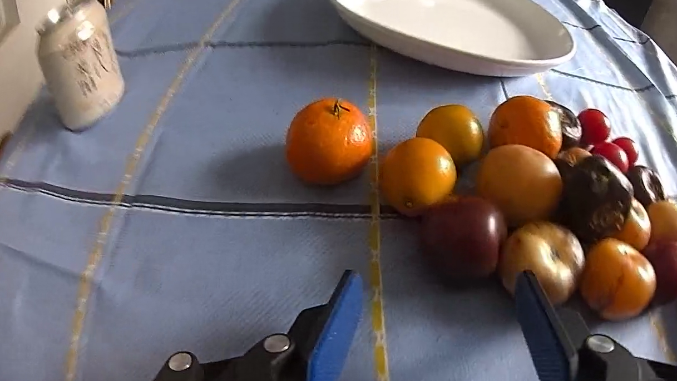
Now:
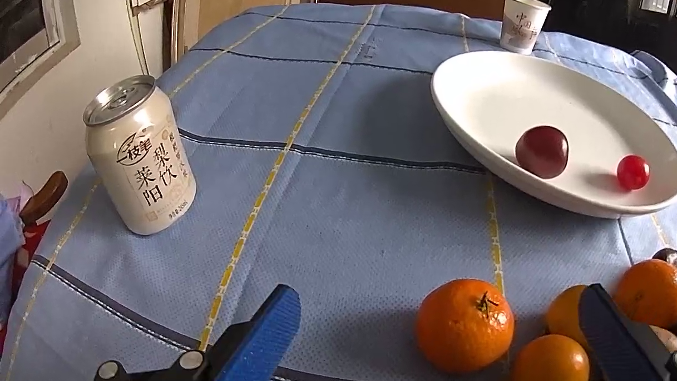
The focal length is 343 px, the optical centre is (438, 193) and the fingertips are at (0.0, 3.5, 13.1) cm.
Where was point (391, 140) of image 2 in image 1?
[290, 30]
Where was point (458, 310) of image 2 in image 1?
[313, 114]
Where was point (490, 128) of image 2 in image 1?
[378, 11]
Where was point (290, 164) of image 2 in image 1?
[203, 56]
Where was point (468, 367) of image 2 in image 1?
[328, 169]
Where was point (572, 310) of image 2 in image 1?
[435, 123]
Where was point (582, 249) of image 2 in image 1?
[460, 99]
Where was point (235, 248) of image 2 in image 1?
[151, 119]
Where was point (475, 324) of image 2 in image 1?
[328, 124]
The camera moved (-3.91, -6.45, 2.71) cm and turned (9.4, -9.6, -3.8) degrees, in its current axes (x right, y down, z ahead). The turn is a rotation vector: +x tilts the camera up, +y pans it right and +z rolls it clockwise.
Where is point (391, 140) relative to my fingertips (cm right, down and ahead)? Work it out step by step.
Same point in image 1: (290, 30)
Lens distortion: too large to triangulate
Depth by eye ≈ 27.7 cm
Right of the camera ≈ -3.9 cm
Down from the camera ≈ -4.4 cm
From the fingertips = (right, down, depth) − fingertips = (-3.9, -4.4, 27.7) − (0.0, 3.5, 13.1) = (-3.9, -7.9, 14.6) cm
Between the fingers? no
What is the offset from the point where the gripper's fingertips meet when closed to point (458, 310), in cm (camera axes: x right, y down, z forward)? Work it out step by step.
Same point in image 1: (313, 114)
Lens distortion: small
Corrected for the turn = (313, 114) rotated by (-9.4, 9.6, 3.8) degrees = (380, 168)
Disparity in y = 168 − 310 = -142 px
Pixels from centre = 168 − 193 = -25 px
Depth = (focal length × move down − pixels from centre × move ahead) / disparity = (343 × (-6.45) − (-25) × 2.71) / (-142) = (-2212.35 − (-67.75)) / (-142) = -2144.6 / (-142) = 15.1 cm
Right of the camera ≈ 0.9 cm
Down from the camera ≈ 5.4 cm
From the fingertips = (right, down, depth) − fingertips = (0.9, 5.4, 15.1) − (0.0, 3.5, 13.1) = (0.9, 1.9, 2.0) cm
Between the fingers? no
